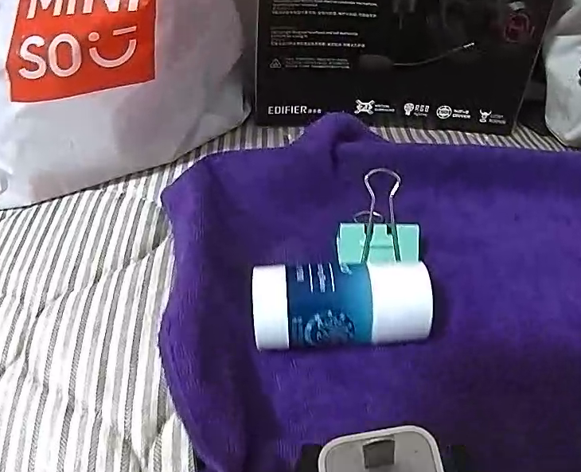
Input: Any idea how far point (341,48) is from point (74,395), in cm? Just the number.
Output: 27.7
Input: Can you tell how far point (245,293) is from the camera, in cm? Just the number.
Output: 23.9
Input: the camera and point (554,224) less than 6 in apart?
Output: No.
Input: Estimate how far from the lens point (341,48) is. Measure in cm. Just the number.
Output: 33.4
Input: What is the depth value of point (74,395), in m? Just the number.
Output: 0.209
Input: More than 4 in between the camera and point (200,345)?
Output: Yes.
